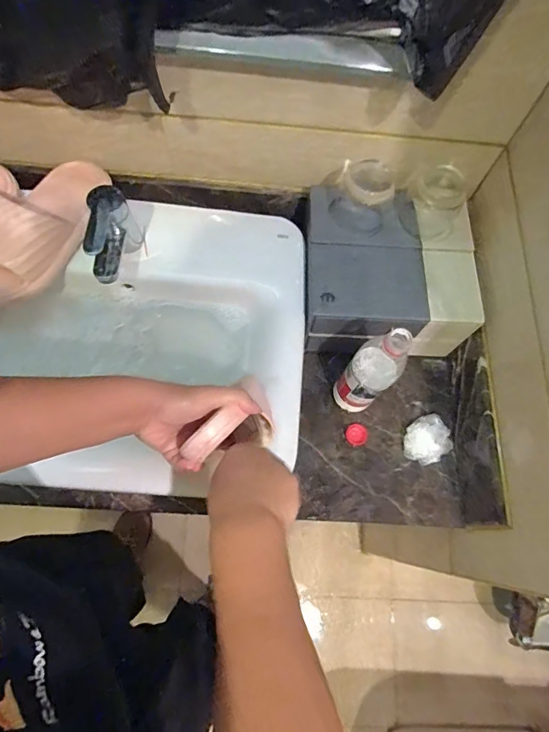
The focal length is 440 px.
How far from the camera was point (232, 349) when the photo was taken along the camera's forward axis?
0.675 metres

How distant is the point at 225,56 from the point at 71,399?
0.424 m

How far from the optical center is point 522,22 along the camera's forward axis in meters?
0.478

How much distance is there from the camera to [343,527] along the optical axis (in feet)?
4.132

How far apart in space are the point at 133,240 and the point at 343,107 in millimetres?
346

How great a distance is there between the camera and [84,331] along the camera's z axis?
0.672m

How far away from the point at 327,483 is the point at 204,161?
20.89 inches

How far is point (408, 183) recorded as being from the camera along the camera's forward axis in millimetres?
695

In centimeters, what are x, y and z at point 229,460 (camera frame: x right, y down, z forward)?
(-4.3, 9.0, 41.4)

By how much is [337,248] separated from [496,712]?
1.301m

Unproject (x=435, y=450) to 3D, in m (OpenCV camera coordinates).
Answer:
(0.246, 0.130, 0.662)

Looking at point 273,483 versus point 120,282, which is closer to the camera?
point 273,483

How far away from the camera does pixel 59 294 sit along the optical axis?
26.23 inches

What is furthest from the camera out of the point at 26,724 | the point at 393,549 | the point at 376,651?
the point at 376,651

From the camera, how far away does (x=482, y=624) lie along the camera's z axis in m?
1.202

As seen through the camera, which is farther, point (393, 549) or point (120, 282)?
point (393, 549)

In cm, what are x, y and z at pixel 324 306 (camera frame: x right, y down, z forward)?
(7.1, -8.3, 61.7)

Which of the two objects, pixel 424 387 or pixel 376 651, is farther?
pixel 376 651

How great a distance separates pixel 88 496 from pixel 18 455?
289 millimetres

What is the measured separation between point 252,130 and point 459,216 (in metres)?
0.324

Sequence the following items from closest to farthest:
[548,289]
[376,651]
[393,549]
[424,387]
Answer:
[548,289] → [424,387] → [393,549] → [376,651]

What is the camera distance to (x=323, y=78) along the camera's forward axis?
1.769 ft

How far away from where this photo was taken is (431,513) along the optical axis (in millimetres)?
648
